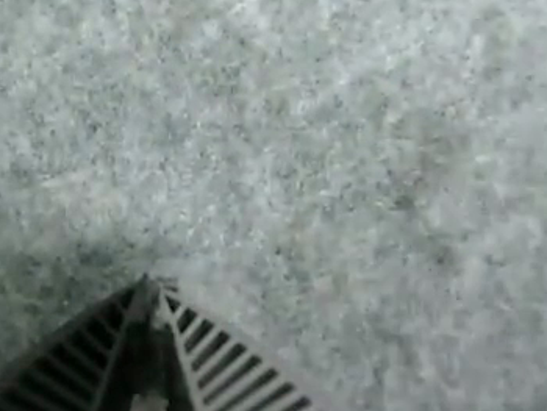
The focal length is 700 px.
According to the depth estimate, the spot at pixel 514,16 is 14 centimetres from the camera.
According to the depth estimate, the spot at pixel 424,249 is 13 centimetres from the camera.
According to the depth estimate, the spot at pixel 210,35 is 13 centimetres from the camera.
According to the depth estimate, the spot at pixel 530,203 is 14 centimetres from the camera.
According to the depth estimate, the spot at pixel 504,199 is 14 centimetres from the camera.
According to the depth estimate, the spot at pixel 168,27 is 13 centimetres from the camera.
